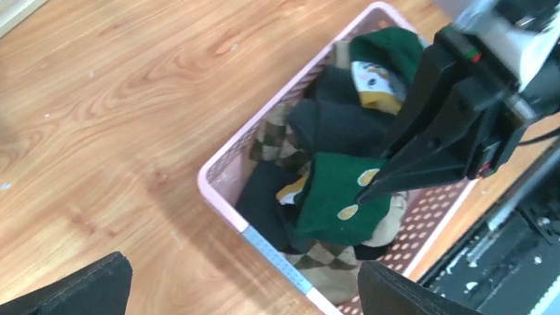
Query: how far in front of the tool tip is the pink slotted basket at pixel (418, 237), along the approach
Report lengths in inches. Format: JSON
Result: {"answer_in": 6.6}
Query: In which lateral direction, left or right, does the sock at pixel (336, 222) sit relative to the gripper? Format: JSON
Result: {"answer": "right"}
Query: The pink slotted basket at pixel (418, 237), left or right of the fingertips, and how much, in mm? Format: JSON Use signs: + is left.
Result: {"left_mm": -177}
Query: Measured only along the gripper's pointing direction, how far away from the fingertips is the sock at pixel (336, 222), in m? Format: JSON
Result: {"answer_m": 0.129}
